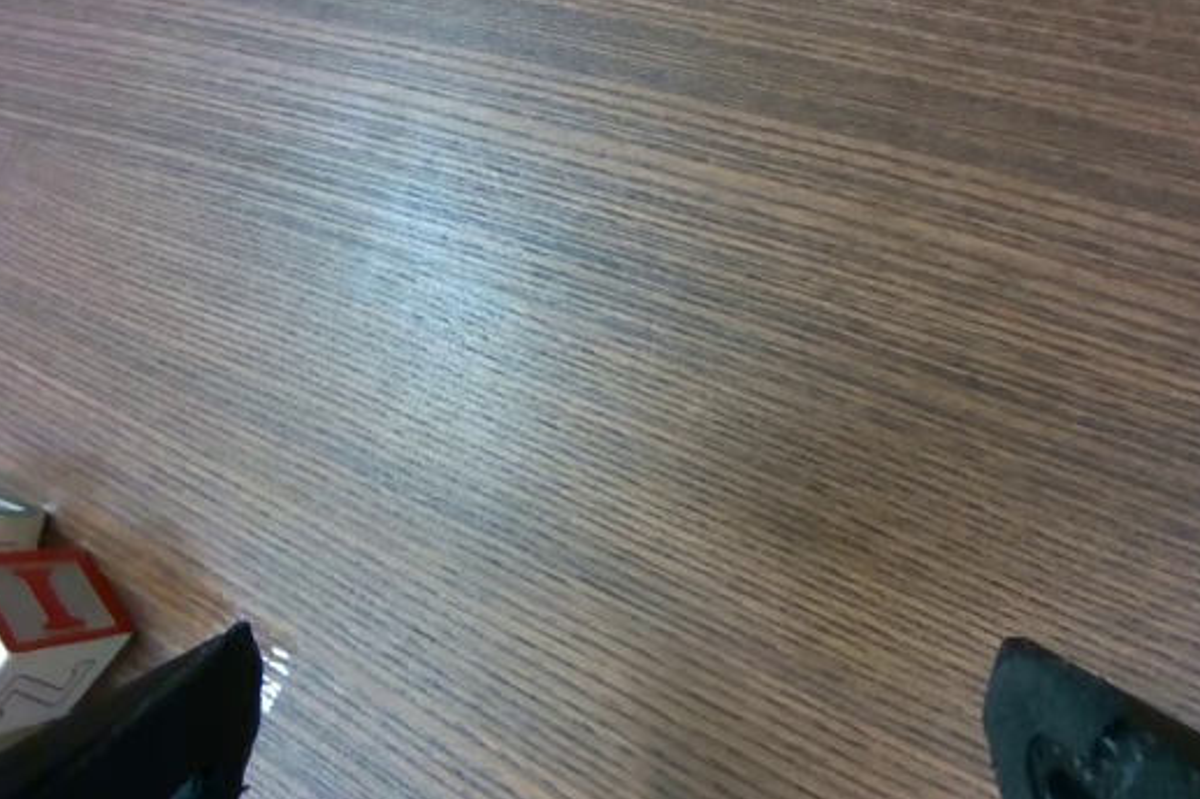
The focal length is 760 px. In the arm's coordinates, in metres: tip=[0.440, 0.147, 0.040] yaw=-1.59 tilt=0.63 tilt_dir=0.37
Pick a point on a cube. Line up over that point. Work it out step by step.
Cube: pixel (10, 635)
Spot straight below the gripper: (695, 619)
Gap right in the picture ≈ -0.144 m
Gap up in the picture ≈ -0.008 m
Picture right, in the arm's axes = (cos(yaw), sin(yaw)) = (cos(-1.59), sin(-1.59)) = (-0.019, -1.000)
Picture up, in the arm's axes = (-sin(yaw), cos(yaw)) = (1.000, -0.019)
Move = gap right × picture right + gap up × picture up = -0.144 × (-0.019, -1.000) + (-0.008) × (1.000, -0.019) = (-0.005, 0.144) m
Target = tip + move = (0.440, 0.147) + (-0.005, 0.144) = (0.435, 0.291) m
Length of the move = √((-0.005)² + 0.144²) = 0.144 m
Lined up to begin with (within 0.02 m)? 0.144 ≥ 0.02, so no
